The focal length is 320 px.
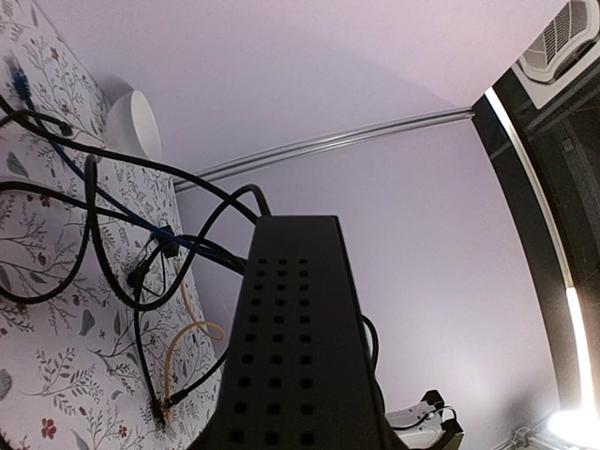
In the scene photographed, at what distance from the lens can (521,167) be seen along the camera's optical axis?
81.79 inches

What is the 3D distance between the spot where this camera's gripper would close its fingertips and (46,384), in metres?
0.22

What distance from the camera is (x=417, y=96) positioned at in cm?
75.9

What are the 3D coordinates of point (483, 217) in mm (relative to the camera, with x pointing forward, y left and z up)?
(855, -563, 8)

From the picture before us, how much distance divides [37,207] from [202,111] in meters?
0.41

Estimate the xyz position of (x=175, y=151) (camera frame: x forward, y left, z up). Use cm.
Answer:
(68.3, 27.8, 15.8)

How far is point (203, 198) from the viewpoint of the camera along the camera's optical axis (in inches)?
32.47

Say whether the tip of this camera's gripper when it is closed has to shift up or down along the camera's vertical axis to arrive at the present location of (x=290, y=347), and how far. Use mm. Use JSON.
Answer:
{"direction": "up", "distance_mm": 27}

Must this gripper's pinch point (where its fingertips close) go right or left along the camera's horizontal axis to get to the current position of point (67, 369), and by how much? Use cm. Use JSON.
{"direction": "left", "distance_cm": 19.3}

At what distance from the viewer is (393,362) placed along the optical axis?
0.74 m

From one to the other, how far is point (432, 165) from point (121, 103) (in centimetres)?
82.1

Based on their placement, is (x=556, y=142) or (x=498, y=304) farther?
(x=556, y=142)

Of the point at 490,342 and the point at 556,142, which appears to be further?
the point at 556,142

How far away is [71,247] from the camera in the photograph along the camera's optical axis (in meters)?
0.27

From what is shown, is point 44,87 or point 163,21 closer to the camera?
point 44,87

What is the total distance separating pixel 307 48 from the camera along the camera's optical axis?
49.2cm

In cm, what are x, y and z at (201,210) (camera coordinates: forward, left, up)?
(81.6, 25.3, 2.6)

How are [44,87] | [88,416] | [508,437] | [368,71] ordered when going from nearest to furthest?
[88,416] → [44,87] → [368,71] → [508,437]

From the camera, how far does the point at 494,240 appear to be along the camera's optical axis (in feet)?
2.76

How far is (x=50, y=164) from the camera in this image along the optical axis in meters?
0.26

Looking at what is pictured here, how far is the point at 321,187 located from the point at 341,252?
768mm

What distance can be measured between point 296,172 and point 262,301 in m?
0.80

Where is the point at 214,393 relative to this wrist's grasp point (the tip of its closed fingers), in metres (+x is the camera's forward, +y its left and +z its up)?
(0.462, 0.165, -0.291)

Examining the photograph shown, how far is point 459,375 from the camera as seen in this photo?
73.7 centimetres

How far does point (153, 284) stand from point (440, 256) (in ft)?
2.35

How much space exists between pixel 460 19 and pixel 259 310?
66.6 centimetres

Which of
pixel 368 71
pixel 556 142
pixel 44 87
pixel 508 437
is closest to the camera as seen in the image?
pixel 44 87
